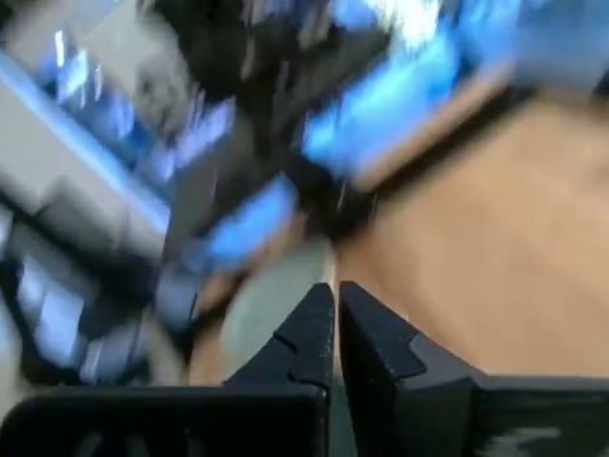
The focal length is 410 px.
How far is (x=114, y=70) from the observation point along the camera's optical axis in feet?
9.321

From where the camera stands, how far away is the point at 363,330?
7.6 centimetres

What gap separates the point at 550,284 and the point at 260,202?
680mm

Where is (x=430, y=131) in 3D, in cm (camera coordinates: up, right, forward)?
(17.8, 23.0, 75.9)

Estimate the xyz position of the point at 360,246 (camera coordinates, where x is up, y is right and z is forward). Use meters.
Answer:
(-0.029, 0.089, 0.660)

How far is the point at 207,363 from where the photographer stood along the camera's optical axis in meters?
0.687

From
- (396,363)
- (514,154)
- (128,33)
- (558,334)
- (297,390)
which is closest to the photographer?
(297,390)

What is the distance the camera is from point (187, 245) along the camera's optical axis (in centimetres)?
97.4

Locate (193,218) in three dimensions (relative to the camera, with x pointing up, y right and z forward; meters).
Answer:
(0.025, -0.290, 1.067)

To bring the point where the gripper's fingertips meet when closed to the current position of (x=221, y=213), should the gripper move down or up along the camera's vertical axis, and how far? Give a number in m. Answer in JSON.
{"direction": "up", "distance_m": 0.053}

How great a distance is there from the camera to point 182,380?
700mm

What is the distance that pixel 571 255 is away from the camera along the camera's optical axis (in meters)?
0.428

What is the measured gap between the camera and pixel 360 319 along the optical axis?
8.2cm

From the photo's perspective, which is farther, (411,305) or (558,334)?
(411,305)

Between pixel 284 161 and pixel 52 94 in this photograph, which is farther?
pixel 52 94

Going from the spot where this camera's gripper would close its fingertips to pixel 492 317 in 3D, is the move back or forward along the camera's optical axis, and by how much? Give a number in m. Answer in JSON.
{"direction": "forward", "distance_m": 0.325}

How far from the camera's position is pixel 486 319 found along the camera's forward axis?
1.434 feet

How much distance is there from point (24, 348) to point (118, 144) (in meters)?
2.875

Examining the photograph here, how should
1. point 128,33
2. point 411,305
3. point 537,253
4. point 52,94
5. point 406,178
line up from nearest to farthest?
1. point 537,253
2. point 411,305
3. point 406,178
4. point 128,33
5. point 52,94

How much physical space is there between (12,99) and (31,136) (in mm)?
282

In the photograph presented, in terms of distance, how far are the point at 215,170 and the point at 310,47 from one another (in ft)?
2.981

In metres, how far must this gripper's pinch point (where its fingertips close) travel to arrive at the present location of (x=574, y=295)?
0.384

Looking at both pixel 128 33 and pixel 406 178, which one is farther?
pixel 128 33

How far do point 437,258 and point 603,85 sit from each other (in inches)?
12.08

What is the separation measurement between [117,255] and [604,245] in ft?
2.157

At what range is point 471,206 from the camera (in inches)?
22.56

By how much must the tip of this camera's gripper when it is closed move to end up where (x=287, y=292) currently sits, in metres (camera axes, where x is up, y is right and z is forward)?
(-0.078, -0.034, 0.513)
